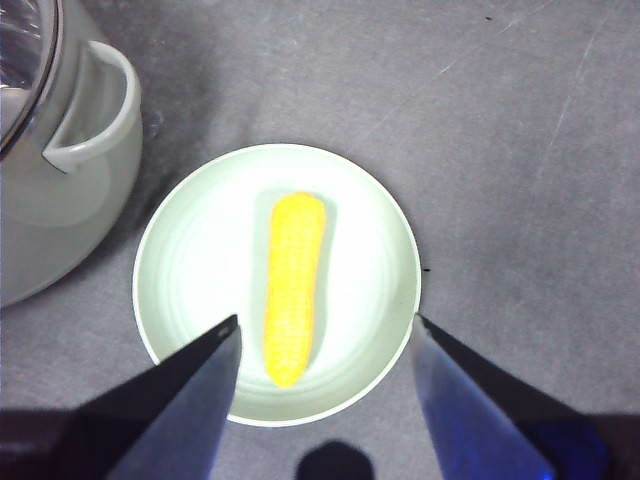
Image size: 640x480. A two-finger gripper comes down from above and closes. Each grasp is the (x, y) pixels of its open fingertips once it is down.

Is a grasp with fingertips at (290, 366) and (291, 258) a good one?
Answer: No

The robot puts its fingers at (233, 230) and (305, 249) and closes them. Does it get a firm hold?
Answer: No

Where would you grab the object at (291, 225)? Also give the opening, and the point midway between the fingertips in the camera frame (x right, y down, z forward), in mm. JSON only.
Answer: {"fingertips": [[255, 289], [330, 291]], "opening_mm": 55, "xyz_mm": [-26, 38, 331]}

